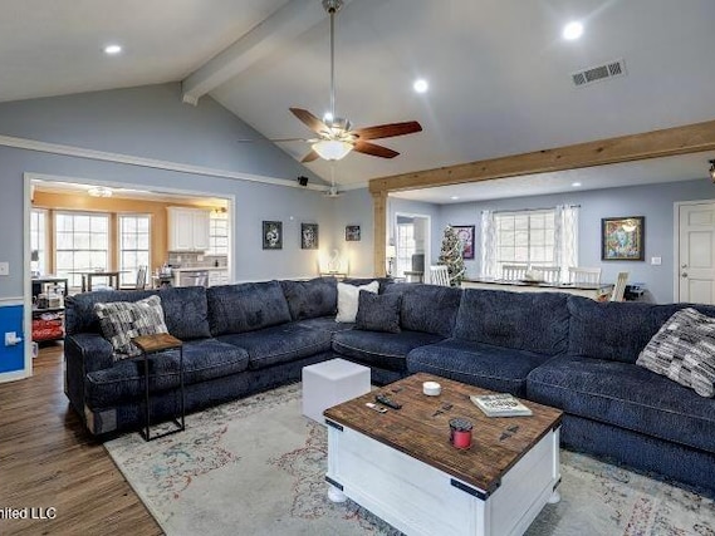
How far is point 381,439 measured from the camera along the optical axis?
1.86 meters

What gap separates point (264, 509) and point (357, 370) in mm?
1229

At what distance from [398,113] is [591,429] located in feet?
12.8

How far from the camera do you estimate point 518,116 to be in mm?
4441

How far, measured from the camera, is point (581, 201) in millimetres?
7623

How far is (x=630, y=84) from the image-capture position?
367 cm

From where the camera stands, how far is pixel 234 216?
19.6 ft

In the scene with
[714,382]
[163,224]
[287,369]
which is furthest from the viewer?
[163,224]

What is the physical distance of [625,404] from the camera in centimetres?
237

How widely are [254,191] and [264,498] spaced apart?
4933 millimetres

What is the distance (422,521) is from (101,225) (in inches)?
358

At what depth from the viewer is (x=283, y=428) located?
9.66ft

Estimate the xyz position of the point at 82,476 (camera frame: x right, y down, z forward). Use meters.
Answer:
(-1.63, 1.23, 2.32)

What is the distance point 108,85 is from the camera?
4472mm

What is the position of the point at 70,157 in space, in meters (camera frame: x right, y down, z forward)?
(-3.24, -1.25, 4.43)

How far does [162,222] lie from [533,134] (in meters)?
7.92

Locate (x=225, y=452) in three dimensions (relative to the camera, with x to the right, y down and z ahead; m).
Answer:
(-0.87, 1.22, 2.61)

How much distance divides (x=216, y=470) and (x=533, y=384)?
84.0 inches

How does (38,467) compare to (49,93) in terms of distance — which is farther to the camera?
(49,93)

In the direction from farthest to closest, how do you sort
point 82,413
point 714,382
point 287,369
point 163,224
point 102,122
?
point 163,224 → point 102,122 → point 287,369 → point 82,413 → point 714,382

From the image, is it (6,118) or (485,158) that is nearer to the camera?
(6,118)

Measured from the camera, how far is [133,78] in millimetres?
4485

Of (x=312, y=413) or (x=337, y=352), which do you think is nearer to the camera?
(x=312, y=413)
